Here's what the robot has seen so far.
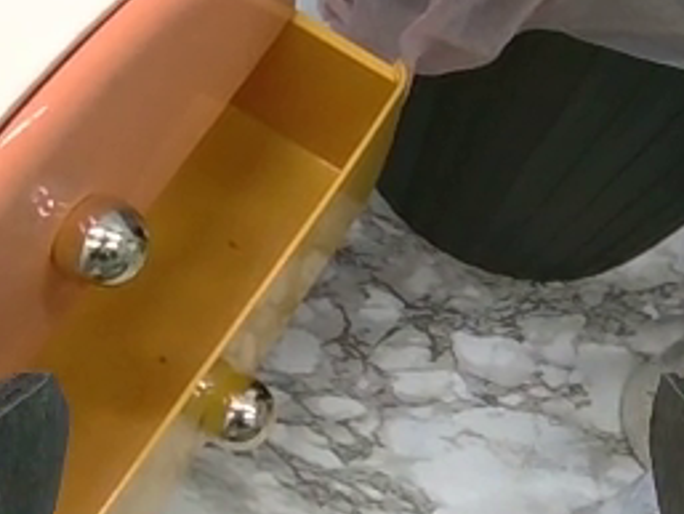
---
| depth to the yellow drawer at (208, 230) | 37.5cm |
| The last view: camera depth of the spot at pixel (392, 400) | 46.5cm |
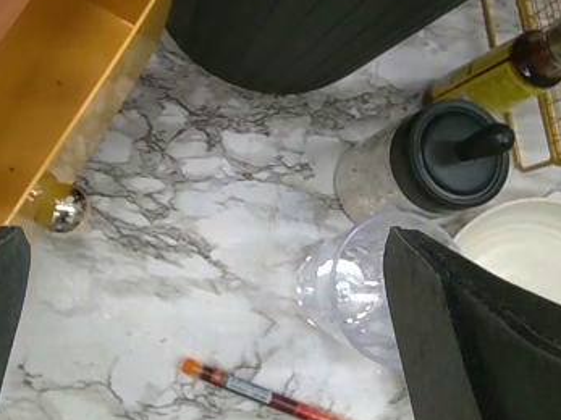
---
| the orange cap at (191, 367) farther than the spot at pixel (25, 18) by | 9.6cm |
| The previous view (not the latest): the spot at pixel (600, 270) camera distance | 48.8cm |
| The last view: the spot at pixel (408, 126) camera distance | 35.4cm |
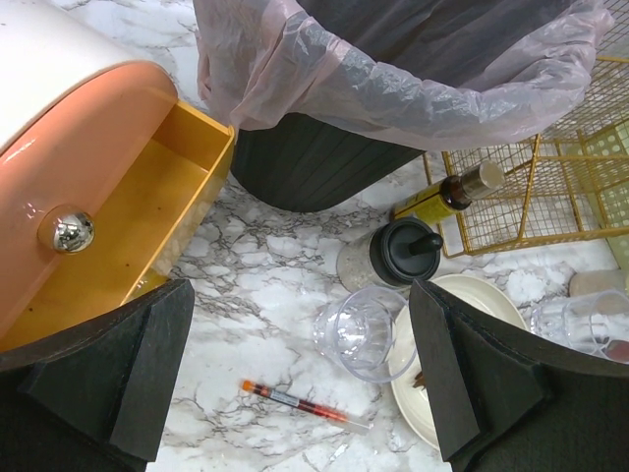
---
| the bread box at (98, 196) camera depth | 20.4cm |
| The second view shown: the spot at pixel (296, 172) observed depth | 44.1cm |
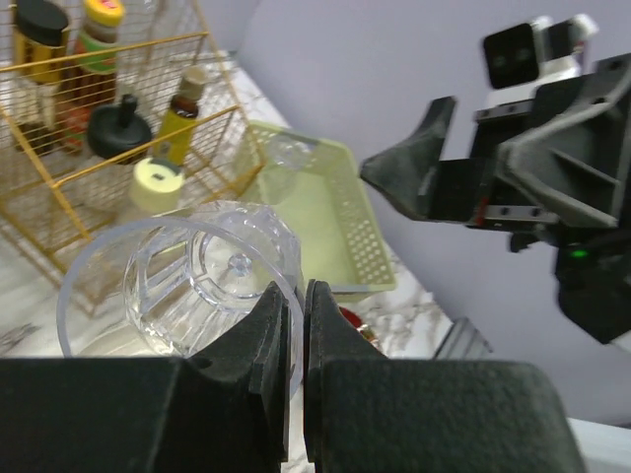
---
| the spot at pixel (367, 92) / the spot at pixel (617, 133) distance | 56.4cm |
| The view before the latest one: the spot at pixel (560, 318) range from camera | 48.4cm |
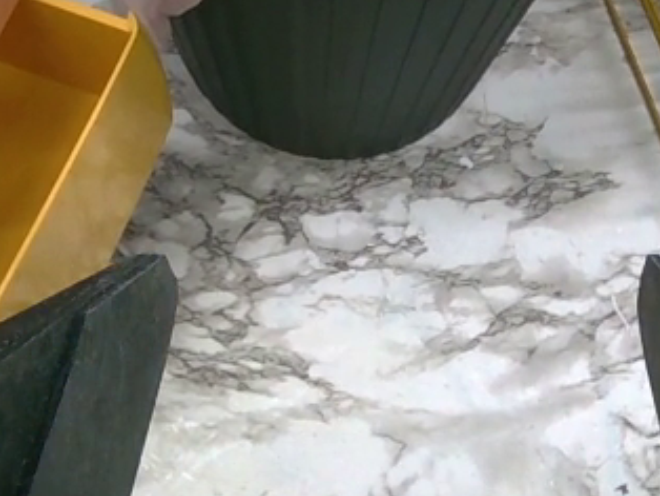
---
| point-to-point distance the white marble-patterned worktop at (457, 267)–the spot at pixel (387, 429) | 9.3cm |
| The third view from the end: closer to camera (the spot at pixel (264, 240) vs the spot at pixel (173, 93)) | The spot at pixel (173, 93) |
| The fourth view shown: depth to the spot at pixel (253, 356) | 7.8cm |
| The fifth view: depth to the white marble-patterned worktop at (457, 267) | 45.3cm |
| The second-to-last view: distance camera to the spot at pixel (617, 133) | 20.7cm |
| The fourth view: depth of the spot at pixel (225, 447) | 5.1cm |
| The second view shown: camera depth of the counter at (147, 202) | 40.9cm |
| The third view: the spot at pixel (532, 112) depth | 19.2cm |
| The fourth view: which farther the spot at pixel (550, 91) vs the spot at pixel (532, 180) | The spot at pixel (550, 91) |
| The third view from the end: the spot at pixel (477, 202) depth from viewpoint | 52.2cm |
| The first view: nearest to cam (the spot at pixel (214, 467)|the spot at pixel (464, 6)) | The spot at pixel (464, 6) |
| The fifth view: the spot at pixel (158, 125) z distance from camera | 34.8cm |
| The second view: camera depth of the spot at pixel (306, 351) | 42.7cm |
